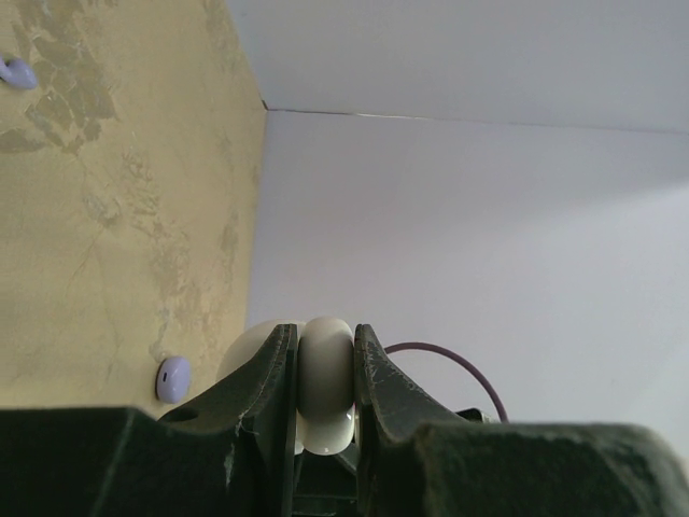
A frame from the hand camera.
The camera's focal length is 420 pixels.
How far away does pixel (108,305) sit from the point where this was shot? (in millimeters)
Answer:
333 millimeters
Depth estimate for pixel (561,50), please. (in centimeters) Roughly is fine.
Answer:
66 centimeters
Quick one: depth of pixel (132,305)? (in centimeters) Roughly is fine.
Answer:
37 centimeters
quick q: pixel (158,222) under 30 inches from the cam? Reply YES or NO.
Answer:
YES
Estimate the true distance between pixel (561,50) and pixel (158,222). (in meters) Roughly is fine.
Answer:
0.65 meters
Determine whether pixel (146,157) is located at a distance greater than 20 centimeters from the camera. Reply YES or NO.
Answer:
YES
